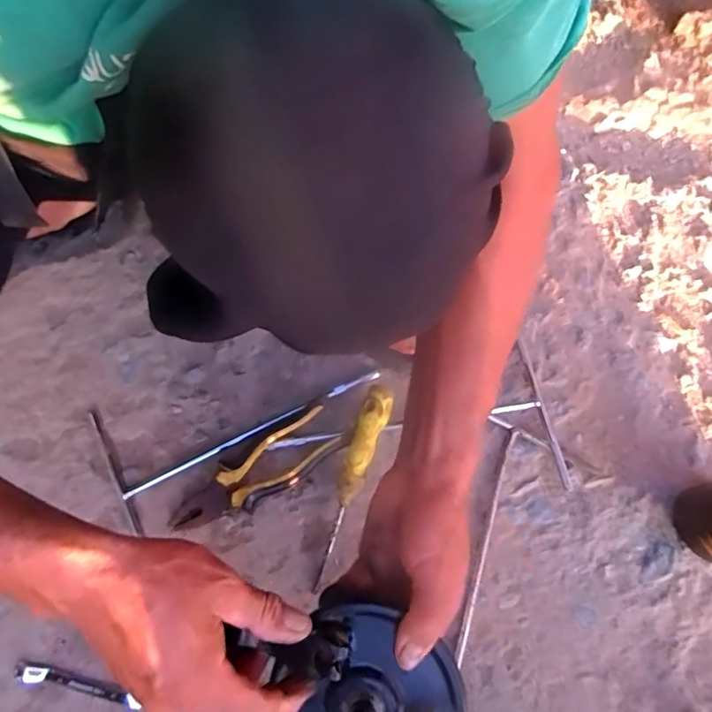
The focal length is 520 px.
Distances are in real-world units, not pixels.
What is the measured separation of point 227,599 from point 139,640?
0.157ft

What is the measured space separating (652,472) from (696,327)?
17.8 cm

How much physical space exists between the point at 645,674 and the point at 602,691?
0.048 metres

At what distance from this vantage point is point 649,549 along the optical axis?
508 mm

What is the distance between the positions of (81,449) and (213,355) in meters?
0.162

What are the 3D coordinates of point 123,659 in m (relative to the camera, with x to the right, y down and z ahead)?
(-0.124, 0.162, 0.276)

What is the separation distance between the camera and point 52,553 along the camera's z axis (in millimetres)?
270

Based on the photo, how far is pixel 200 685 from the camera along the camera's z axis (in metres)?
0.274

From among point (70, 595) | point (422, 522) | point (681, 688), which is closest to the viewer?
point (70, 595)

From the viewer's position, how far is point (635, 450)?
1.760 feet

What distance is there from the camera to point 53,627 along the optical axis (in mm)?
492

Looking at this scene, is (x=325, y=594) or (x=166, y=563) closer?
(x=166, y=563)

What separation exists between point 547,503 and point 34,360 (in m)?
0.561

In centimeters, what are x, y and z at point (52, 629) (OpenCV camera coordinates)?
(-28.7, 25.8, 49.1)

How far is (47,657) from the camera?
1.582ft

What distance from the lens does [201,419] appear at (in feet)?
1.833

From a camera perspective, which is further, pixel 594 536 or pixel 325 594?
pixel 594 536

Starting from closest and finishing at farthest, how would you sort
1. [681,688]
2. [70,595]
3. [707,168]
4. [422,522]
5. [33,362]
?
[70,595] → [422,522] → [681,688] → [33,362] → [707,168]

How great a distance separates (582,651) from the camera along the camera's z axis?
479 millimetres

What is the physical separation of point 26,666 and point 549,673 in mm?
476

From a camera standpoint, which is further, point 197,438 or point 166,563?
point 197,438

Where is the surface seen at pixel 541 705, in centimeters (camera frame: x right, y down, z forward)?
(16.6, 31.4, 46.6)

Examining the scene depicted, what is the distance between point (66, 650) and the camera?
1.593ft
